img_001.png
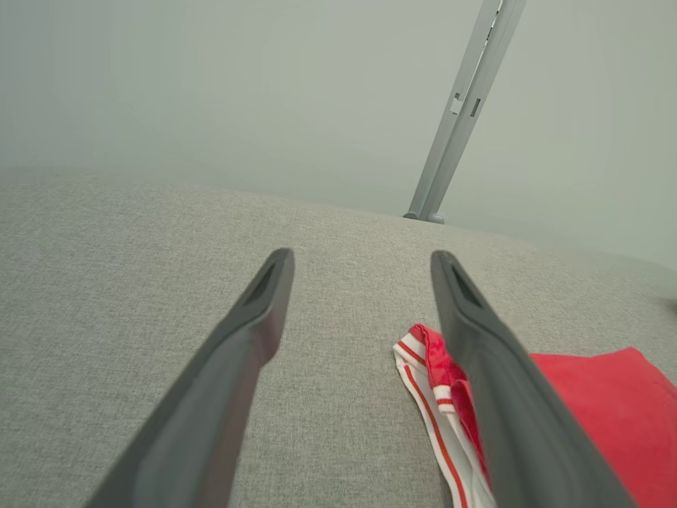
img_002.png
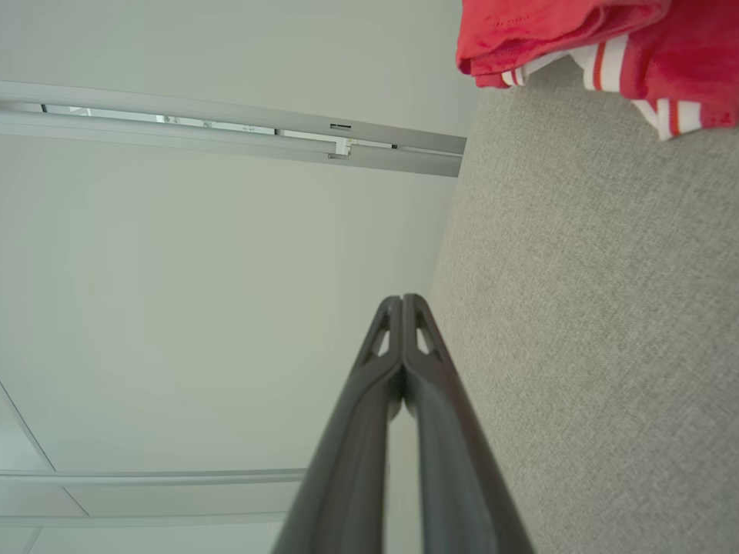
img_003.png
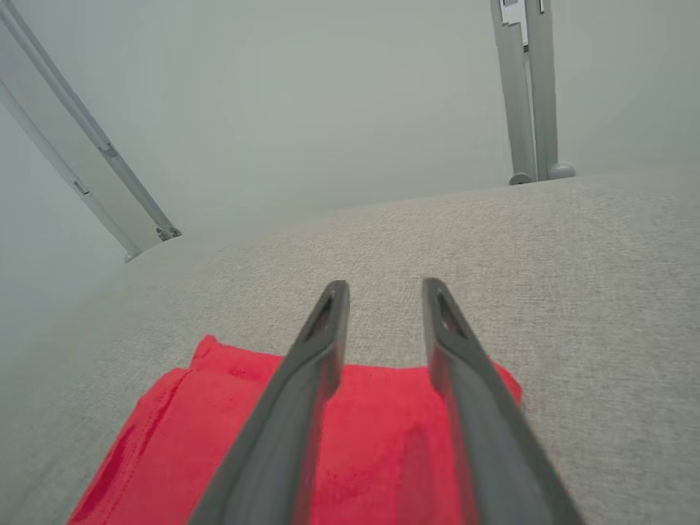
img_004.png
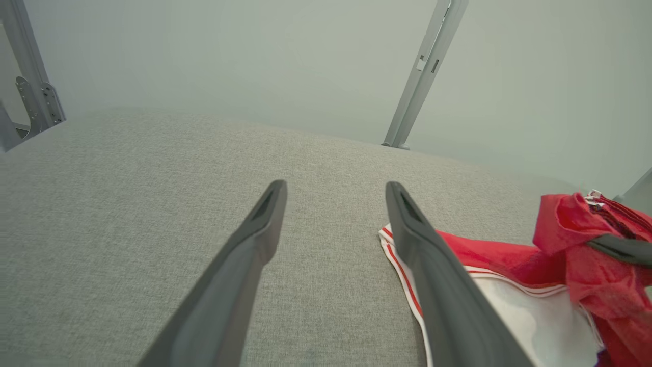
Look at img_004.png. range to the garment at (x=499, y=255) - 25.5 cm.
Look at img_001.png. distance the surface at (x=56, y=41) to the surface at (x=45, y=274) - 54.9 cm.
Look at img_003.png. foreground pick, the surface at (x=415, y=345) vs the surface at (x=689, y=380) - The surface at (x=689, y=380).
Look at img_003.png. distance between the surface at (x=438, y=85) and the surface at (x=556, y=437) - 56.7 cm.
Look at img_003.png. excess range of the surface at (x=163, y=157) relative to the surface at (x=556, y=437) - 79.0 cm.
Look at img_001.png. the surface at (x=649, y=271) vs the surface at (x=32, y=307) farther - The surface at (x=649, y=271).
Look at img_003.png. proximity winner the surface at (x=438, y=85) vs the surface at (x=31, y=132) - The surface at (x=438, y=85).
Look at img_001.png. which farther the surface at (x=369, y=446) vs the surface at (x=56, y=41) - The surface at (x=56, y=41).
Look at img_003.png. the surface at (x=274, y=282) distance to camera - 35.0 cm.
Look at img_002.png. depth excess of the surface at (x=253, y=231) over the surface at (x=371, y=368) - 67.5 cm.
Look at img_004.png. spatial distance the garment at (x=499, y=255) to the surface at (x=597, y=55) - 83.2 cm.
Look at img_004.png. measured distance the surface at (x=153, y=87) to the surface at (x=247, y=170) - 57.0 cm.
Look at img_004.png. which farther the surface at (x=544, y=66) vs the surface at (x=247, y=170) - The surface at (x=544, y=66).
